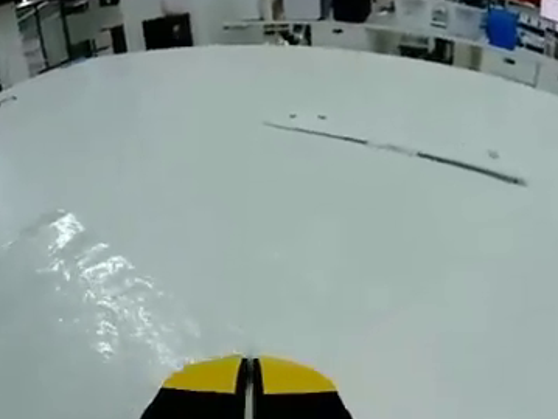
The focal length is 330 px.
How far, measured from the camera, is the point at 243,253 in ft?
0.682

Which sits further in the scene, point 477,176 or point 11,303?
point 477,176

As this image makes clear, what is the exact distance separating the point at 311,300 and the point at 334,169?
14.8cm

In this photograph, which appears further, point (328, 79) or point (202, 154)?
point (328, 79)

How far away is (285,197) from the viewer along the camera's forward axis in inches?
10.15

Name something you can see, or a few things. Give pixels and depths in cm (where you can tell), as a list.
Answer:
- clear plastic zip bag (69, 312)
- white table (448, 283): 18.0 cm

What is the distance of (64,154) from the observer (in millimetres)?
352

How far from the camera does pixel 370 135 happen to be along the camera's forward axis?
13.66 inches

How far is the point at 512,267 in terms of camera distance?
0.603ft

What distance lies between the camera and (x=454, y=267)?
0.189m

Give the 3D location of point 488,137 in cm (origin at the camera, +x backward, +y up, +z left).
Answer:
(-35.3, 8.9, -27.1)

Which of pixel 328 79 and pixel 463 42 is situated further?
pixel 463 42

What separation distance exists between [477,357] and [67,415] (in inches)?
8.11

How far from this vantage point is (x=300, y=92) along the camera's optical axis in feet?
1.612

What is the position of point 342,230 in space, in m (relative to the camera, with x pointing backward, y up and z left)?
(-0.224, -0.015, -0.044)

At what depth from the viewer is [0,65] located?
3.715 m

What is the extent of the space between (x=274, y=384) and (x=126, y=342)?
0.102m

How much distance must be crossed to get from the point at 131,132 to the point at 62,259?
0.795 ft
